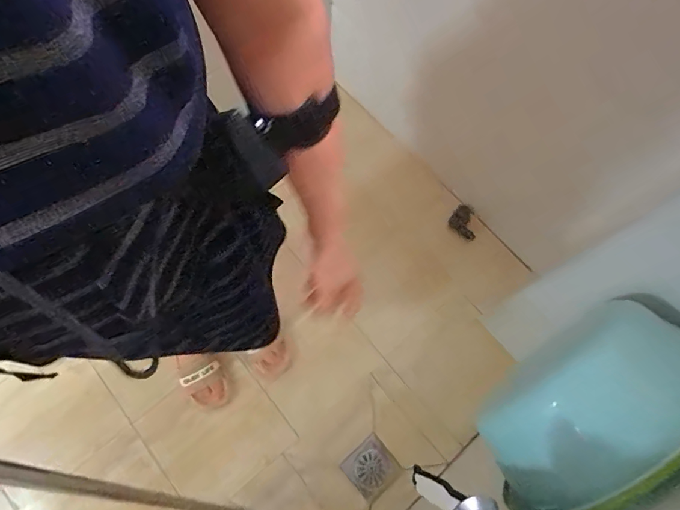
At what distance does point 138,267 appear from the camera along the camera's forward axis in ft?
1.16

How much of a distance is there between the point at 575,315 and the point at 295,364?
0.73 meters

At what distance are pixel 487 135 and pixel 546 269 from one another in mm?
397

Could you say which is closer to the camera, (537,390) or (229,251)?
(229,251)

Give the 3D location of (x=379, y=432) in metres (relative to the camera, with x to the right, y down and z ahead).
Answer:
(0.104, 0.469, 1.103)

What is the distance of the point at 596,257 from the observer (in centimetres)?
96.2

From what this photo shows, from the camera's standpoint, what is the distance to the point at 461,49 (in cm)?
94.9

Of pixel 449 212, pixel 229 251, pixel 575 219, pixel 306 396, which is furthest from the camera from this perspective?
pixel 449 212

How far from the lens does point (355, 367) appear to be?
3.805ft

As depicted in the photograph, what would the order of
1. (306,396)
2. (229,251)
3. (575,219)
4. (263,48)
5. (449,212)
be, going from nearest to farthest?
(263,48)
(229,251)
(575,219)
(306,396)
(449,212)

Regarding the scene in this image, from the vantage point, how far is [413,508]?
1003 mm

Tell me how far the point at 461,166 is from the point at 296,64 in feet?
3.32

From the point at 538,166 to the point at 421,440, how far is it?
76.5 cm

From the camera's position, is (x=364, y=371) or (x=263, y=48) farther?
(x=364, y=371)

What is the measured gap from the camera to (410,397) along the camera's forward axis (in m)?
1.13

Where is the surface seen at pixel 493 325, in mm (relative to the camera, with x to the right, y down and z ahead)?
(431, 199, 1177)

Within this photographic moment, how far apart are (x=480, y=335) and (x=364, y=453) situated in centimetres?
45.1

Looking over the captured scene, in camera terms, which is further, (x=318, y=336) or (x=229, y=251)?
(x=318, y=336)

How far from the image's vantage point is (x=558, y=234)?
1055 millimetres

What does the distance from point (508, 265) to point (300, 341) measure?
2.083 ft

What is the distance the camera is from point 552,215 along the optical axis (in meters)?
1.07

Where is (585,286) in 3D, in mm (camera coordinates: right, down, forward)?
(584, 76, 996)

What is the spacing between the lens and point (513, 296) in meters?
1.17
